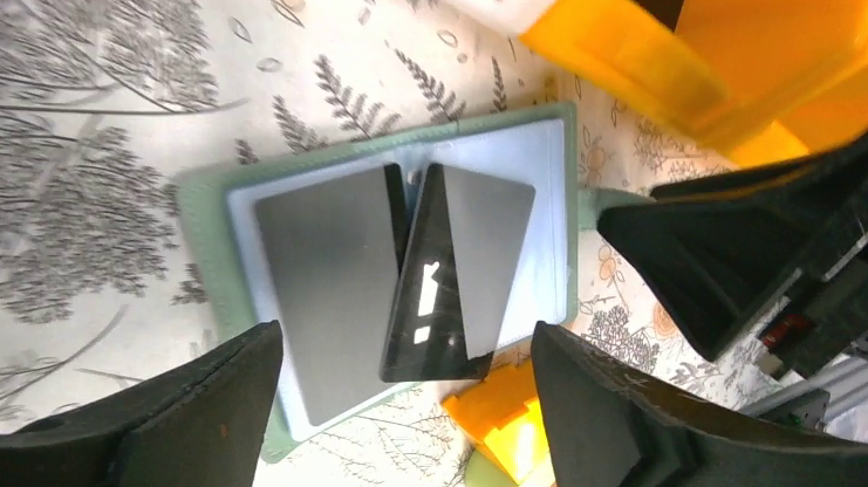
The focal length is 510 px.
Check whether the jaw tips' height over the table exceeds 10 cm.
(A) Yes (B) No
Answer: (B) No
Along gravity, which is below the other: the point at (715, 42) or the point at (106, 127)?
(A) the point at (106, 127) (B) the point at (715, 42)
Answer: (A) the point at (106, 127)
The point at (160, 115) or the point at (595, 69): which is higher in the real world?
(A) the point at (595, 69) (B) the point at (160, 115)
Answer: (A) the point at (595, 69)
